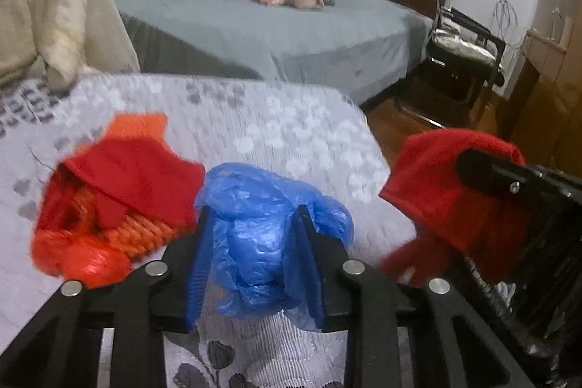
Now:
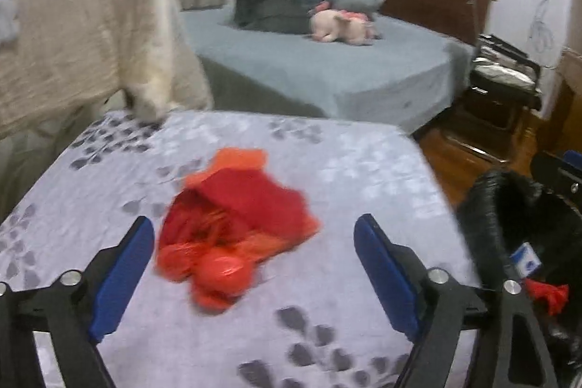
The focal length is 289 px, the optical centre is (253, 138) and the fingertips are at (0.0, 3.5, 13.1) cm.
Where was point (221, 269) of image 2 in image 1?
[85, 263]
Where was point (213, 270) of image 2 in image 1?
[76, 264]
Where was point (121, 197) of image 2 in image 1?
[14, 175]
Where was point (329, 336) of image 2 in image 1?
[225, 355]
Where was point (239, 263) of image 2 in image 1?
[108, 256]
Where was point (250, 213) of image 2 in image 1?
[130, 194]
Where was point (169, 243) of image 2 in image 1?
[43, 229]
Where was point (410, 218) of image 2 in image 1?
[346, 199]
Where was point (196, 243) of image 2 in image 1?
[65, 231]
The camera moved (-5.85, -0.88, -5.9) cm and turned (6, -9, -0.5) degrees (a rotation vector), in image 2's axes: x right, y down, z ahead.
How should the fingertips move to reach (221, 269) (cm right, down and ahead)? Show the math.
In image 1: (85, 263)
Lens distortion: too large to triangulate
Estimated depth ≈ 21.2 cm
Right of the camera ≈ -2.5 cm
Down from the camera ≈ 10.4 cm
Offset = (right, down, depth) − fingertips = (-2.5, 10.4, 21.2) − (0.0, 3.5, 13.1) = (-2.5, 6.9, 8.1) cm
Between the fingers? no
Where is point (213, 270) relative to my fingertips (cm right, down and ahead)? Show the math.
In image 1: (76, 264)
Lens distortion: too large to triangulate
Estimated depth ≈ 21.0 cm
Right of the camera ≈ -3.2 cm
Down from the camera ≈ 10.4 cm
Offset = (right, down, depth) − fingertips = (-3.2, 10.4, 21.0) − (0.0, 3.5, 13.1) = (-3.2, 6.9, 7.9) cm
Between the fingers? no
